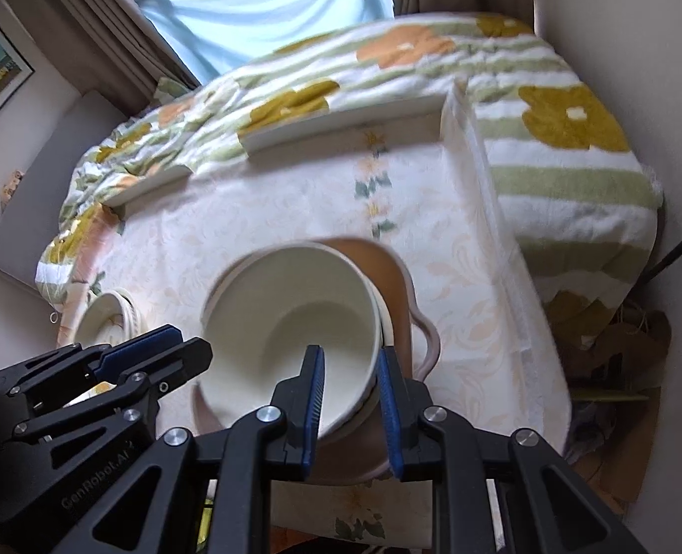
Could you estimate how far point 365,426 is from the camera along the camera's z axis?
0.132 meters

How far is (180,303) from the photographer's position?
300mm

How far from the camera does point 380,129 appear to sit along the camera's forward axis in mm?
304

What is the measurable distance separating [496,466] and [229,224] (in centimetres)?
33.0

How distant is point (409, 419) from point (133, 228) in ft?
1.679

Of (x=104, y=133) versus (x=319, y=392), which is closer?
(x=319, y=392)

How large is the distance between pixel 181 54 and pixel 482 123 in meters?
1.547

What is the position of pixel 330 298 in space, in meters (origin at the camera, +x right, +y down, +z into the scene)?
(-0.005, 0.011, 0.151)

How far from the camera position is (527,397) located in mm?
155

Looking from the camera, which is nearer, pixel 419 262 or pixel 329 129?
pixel 419 262

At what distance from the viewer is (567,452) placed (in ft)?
1.839

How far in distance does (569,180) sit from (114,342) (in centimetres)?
71.2

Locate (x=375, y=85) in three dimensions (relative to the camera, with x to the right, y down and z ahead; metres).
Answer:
(0.084, -0.480, 0.655)

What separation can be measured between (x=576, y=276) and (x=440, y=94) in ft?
1.320

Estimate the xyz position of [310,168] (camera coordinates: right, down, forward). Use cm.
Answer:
(-3.4, -11.9, 32.0)

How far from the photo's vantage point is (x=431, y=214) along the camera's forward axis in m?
0.248

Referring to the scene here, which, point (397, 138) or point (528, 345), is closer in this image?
point (528, 345)

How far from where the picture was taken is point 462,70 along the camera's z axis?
0.605m

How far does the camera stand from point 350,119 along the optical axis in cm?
30.7

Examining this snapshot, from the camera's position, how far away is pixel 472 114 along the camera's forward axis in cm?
21.3

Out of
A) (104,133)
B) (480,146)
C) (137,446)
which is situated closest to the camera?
(137,446)

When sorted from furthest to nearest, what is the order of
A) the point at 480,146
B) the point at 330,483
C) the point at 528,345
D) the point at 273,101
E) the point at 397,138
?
the point at 273,101 → the point at 397,138 → the point at 480,146 → the point at 528,345 → the point at 330,483

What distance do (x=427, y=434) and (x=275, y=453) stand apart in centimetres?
4.0
